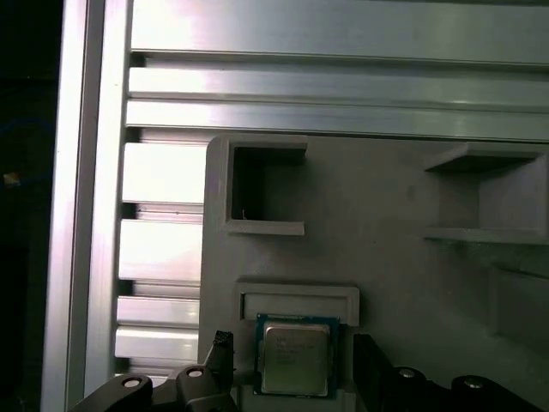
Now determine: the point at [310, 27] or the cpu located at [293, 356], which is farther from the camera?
The point at [310, 27].
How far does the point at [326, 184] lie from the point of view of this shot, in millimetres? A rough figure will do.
Approx. 167 millimeters.
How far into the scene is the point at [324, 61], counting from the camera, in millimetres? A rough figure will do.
Approx. 177 millimeters.
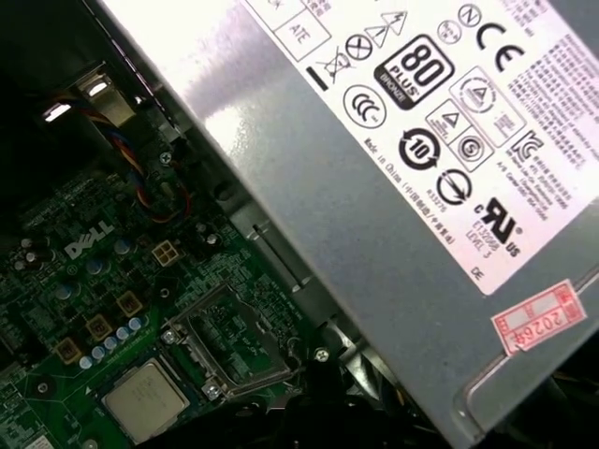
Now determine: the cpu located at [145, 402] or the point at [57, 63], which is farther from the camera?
The cpu located at [145, 402].
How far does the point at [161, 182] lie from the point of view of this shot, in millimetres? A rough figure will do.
Approx. 196 millimeters.
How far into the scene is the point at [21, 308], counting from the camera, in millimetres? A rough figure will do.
Approx. 186 millimeters.
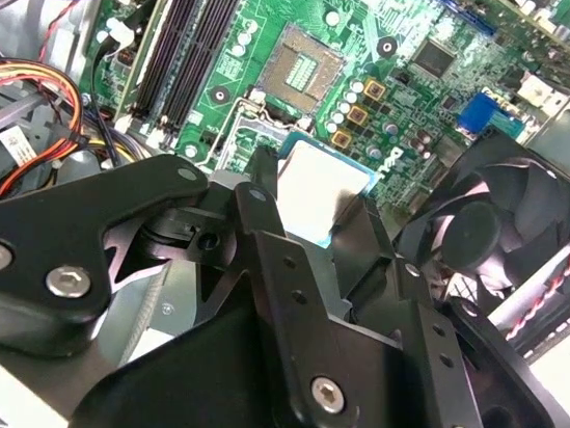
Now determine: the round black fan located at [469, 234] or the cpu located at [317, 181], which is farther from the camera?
The round black fan.
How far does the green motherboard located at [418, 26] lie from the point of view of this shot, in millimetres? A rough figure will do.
Approx. 242 millimeters.
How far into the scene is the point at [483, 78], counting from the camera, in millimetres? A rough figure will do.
Approx. 257 millimeters.
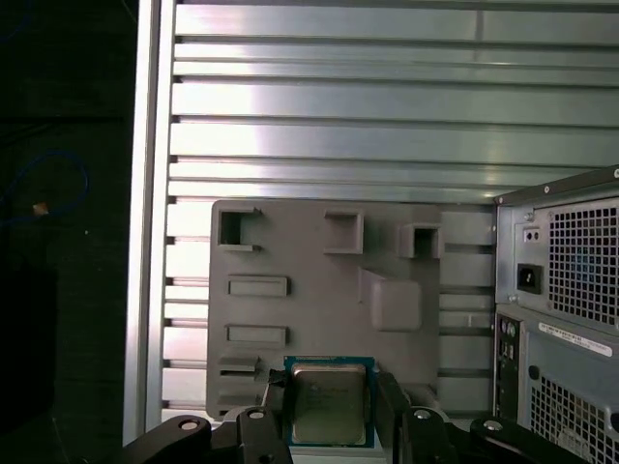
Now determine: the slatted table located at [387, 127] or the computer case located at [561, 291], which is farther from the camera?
The slatted table.
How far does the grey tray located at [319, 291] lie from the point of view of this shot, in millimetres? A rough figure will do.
Approx. 362 millimeters.
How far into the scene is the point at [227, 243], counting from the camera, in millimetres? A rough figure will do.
Approx. 335 millimeters.
